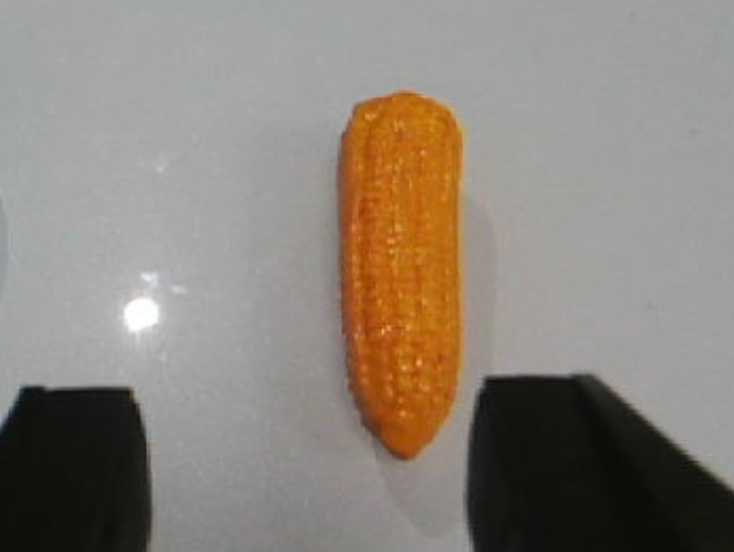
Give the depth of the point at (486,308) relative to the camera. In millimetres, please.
387 millimetres
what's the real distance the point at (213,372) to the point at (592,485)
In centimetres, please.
28.5 centimetres
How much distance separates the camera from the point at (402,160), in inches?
14.6 inches
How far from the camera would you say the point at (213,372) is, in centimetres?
37.5 centimetres
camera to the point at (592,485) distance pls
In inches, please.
4.0 inches
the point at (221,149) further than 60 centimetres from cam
no
